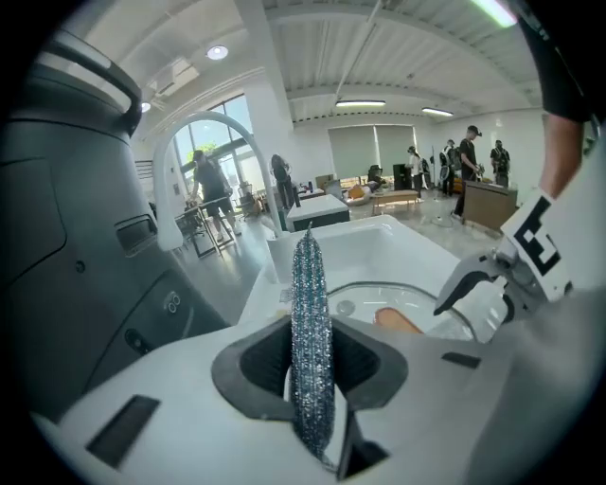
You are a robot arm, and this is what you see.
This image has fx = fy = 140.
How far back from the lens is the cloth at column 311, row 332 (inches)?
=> 3 inches
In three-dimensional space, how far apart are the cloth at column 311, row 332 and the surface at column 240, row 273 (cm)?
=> 178 centimeters
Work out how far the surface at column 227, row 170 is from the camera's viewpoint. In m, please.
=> 4.22 meters
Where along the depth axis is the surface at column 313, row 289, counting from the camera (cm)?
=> 9 centimeters
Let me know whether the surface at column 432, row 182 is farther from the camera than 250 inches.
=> no
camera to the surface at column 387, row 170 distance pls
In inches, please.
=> 172 inches
